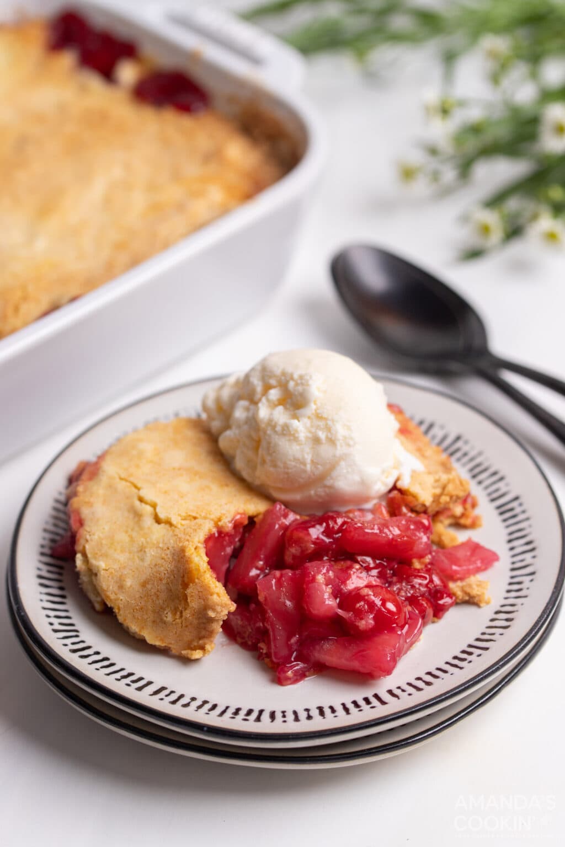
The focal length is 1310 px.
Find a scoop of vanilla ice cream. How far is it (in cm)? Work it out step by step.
Position in the image: (309, 431)
Edges: (207, 392), (417, 468)
Span in pixels = √((417 − 207)² + (468 − 392)²) = 223 px
Real span ≈ 6.6 cm
Distance from the camera = focal length × real span / span in pixels = 1310 × 6.6 / 223 = 38.8 cm
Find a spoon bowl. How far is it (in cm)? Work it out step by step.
Position in the image: (408, 309)
Edges: (335, 258), (475, 357)
Span in pixels = √((475 − 335)² + (357 − 258)²) = 171 px
Real span ≈ 6.7 cm
Distance from the camera = focal length × real span / span in pixels = 1310 × 6.7 / 171 = 51.3 cm
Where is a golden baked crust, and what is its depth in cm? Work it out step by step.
Position in the image: (159, 532)
Edges: (159, 423), (159, 646)
Span in pixels = 646 − 423 = 223 px
Real span ≈ 6.4 cm
Distance from the camera = focal length × real span / span in pixels = 1310 × 6.4 / 223 = 37.6 cm
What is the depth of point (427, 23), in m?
0.681
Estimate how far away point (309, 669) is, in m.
0.362
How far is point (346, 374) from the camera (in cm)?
39.6
